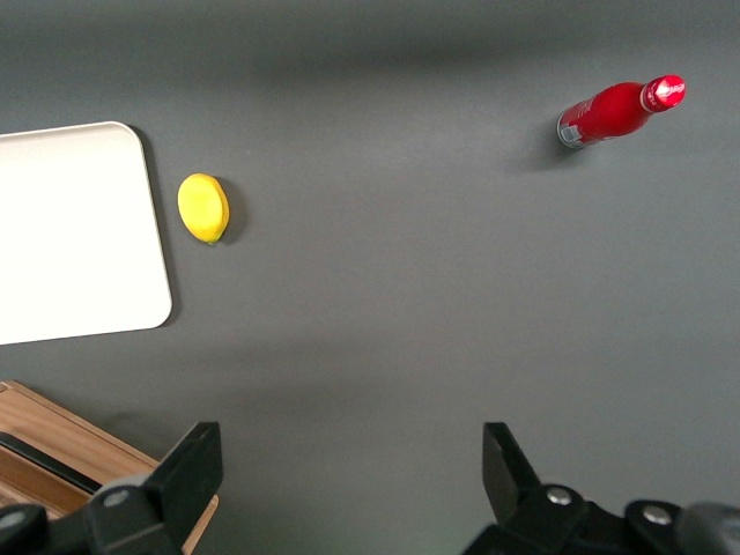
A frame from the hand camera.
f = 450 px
> If the photo is flipped horizontally, on which side of the bottle at column 618, row 110 would the lemon at column 202, row 207 appear: left or right?
right
> Suppose another picture is butted against this photo's left edge. Is the tray at column 82, row 230 nearer that shared border than the opposite edge?
yes
> If y coordinates were measured upward from the bottom edge of the photo, which of the lemon at column 202, row 207 or the bottle at column 618, row 110 would have the larger y?
the bottle
> If this photo were mirrored left-to-right, would the lemon at column 202, row 207 appear on the left or right of the bottle at column 618, row 110?
right
> Measuring in pixels up from the bottom edge of the photo, is the lemon at column 202, row 207 at a greater height than the bottle at column 618, row 110?
no
